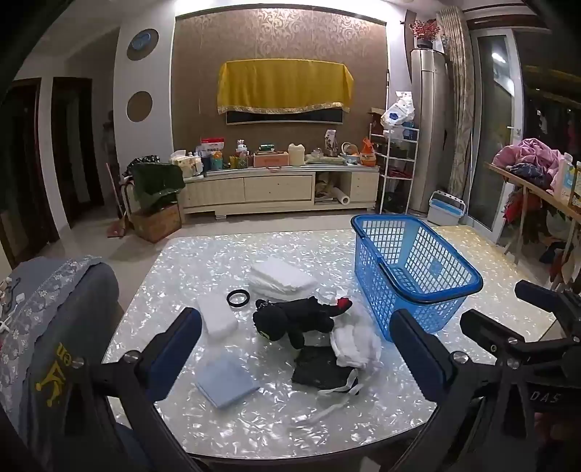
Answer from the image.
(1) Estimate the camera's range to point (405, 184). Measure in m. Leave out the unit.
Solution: 1.892
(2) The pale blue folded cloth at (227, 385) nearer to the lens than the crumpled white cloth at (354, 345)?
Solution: Yes
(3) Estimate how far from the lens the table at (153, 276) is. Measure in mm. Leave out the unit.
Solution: 473
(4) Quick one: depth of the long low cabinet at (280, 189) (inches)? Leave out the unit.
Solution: 68.3
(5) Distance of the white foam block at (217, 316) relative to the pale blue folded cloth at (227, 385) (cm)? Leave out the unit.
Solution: 13.0
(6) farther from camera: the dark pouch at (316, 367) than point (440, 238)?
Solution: No
